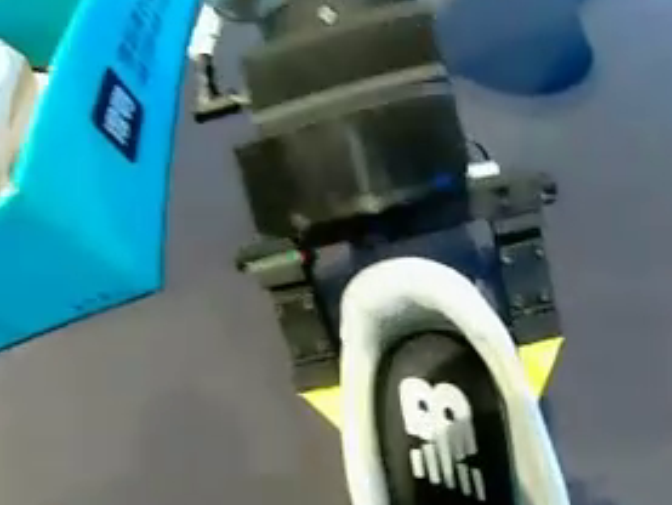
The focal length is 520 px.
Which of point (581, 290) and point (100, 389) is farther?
point (100, 389)

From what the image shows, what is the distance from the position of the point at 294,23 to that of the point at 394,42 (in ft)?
0.121

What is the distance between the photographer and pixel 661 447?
0.690 ft

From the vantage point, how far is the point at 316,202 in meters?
0.130

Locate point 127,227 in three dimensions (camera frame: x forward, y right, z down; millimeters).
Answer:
(315, -136, -20)

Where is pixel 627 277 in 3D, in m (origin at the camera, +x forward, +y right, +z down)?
(0.254, 0.162, 0.011)

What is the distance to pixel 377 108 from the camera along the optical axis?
4.94 inches

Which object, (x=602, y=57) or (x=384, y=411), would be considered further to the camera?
(x=602, y=57)

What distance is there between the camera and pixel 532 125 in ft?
1.035

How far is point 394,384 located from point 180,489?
0.514 ft

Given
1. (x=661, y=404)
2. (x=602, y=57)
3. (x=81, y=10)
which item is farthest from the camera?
(x=602, y=57)

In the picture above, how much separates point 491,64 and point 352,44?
0.227 metres

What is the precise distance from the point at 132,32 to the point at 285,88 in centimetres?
27.0

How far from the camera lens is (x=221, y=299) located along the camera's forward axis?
1.061 feet

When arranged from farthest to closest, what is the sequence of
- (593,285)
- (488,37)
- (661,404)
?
(488,37) → (593,285) → (661,404)

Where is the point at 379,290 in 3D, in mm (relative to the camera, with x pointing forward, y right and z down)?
(167, 14, 12)

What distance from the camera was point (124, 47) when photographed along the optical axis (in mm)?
344

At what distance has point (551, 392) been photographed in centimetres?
24.1

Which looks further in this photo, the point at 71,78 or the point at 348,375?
the point at 71,78

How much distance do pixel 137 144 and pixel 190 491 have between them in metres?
0.233

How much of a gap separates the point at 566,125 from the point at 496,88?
0.057m

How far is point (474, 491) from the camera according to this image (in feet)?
0.658

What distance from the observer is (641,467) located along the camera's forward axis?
21.0 cm
